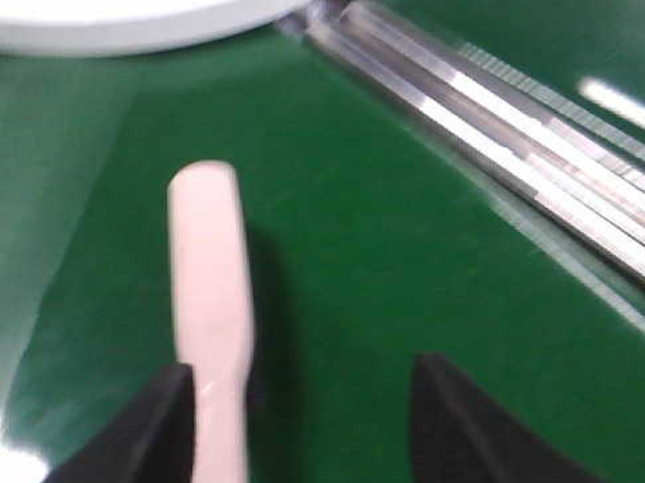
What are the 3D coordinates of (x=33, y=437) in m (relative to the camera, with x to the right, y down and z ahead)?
(-0.149, 0.102, 0.338)

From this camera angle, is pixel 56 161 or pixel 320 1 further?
pixel 320 1

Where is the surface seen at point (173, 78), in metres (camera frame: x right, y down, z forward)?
(-0.121, -0.132, 0.531)

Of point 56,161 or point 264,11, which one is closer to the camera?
point 56,161

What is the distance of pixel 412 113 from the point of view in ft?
1.64

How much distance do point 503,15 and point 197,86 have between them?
0.28 metres

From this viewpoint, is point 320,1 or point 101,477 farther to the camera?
point 320,1

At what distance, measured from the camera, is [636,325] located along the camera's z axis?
0.38 m

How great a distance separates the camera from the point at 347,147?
476 millimetres

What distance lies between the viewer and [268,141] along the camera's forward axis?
1.580 feet

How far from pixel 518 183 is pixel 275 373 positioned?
21.0cm

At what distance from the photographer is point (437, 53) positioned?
1.808 feet

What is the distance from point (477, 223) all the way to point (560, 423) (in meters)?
0.14

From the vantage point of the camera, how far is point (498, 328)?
375 mm

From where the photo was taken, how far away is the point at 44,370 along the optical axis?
14.30 inches

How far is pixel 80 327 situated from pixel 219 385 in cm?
13.7

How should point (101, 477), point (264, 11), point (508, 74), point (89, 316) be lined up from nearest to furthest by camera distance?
point (101, 477), point (89, 316), point (508, 74), point (264, 11)

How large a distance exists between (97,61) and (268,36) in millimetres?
146

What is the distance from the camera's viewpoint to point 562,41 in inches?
21.96

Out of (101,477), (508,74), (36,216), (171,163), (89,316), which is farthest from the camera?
(508,74)

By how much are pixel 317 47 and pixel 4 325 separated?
333mm

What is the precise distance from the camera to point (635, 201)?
1.436 feet

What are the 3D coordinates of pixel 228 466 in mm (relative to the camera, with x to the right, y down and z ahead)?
(-36, 86, 252)
